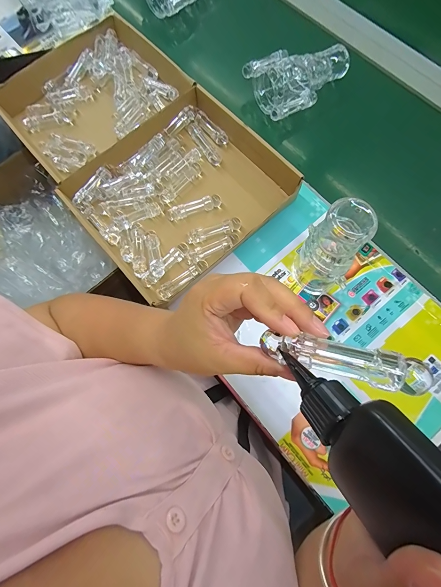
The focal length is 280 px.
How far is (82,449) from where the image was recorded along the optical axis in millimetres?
194

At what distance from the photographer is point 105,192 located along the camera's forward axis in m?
0.480

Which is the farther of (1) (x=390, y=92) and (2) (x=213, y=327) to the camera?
(1) (x=390, y=92)

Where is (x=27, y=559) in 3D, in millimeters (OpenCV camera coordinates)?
(-101, 139, 146)

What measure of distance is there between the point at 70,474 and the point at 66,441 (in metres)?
0.020

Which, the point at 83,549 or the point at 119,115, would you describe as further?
the point at 119,115

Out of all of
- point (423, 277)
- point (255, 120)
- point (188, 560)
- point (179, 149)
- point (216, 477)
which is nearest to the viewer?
point (188, 560)

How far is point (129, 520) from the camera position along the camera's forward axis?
184mm

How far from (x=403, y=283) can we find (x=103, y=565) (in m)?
0.492

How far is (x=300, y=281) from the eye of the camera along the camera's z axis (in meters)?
0.462

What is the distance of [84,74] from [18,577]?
0.753 metres

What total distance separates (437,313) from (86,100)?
76.8 cm

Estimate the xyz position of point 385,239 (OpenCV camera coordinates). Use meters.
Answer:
(0.282, -0.092, 0.479)

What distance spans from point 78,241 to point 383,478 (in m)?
0.722

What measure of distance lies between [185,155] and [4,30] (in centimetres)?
58.5

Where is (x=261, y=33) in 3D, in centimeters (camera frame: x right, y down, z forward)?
(11.7, -74.0, 79.5)

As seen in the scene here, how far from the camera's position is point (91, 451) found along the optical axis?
197 mm

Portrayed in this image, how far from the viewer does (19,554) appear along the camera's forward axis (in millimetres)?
145

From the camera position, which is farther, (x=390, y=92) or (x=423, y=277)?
(x=390, y=92)

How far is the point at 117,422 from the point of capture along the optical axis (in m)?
0.220

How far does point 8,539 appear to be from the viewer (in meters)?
0.148

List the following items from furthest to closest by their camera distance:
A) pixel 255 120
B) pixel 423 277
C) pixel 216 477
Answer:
pixel 255 120
pixel 423 277
pixel 216 477

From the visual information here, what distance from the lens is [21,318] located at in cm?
26.7
